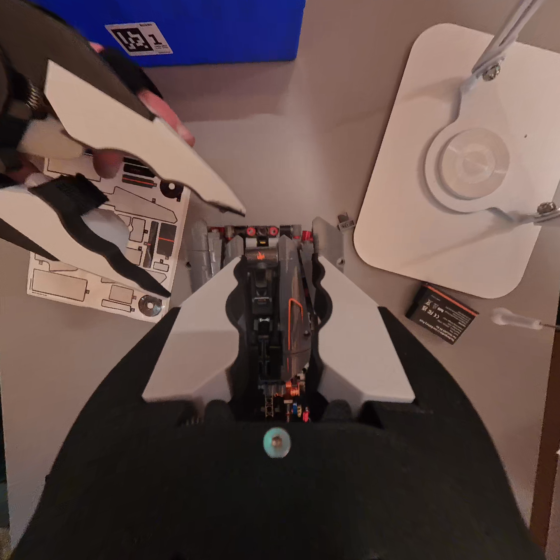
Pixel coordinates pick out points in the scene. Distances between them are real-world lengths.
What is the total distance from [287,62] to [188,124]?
4.36 inches

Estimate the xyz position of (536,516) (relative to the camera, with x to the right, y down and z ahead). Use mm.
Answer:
(276, 253, 252)

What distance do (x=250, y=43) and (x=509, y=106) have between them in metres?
0.240

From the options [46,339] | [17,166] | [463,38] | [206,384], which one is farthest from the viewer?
[46,339]

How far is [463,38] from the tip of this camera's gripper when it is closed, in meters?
0.269

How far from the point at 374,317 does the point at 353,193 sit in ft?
0.586

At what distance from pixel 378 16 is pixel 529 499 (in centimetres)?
51.1

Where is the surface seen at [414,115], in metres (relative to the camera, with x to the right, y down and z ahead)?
(0.125, -0.154, 0.220)

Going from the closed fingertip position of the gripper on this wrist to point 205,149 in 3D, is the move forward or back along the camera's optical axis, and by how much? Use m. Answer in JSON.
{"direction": "forward", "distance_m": 0.080}

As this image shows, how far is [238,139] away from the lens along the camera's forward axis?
230mm

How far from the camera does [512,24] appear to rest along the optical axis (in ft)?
0.510

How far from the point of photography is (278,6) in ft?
0.552

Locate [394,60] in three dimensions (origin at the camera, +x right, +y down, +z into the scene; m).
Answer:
(0.107, -0.206, 0.220)

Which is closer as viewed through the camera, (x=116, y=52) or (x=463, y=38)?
(x=116, y=52)

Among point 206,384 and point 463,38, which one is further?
point 463,38

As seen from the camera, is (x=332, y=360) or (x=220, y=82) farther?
(x=220, y=82)

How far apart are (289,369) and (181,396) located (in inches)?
4.73

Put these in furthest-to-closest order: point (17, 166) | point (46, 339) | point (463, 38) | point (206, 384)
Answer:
point (46, 339), point (463, 38), point (17, 166), point (206, 384)

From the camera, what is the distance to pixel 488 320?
238 millimetres

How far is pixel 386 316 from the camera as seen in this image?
89 mm

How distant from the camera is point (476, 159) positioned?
21.4 centimetres

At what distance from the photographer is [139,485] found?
0.142ft

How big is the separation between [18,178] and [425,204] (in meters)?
0.303

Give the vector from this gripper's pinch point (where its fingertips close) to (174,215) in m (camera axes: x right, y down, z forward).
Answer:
(-0.107, -0.051, 0.085)

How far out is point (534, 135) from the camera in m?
0.217

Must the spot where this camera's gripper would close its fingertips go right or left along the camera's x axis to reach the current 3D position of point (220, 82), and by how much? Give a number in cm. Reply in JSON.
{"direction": "left", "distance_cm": 5.7}

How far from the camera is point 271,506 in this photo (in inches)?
1.62
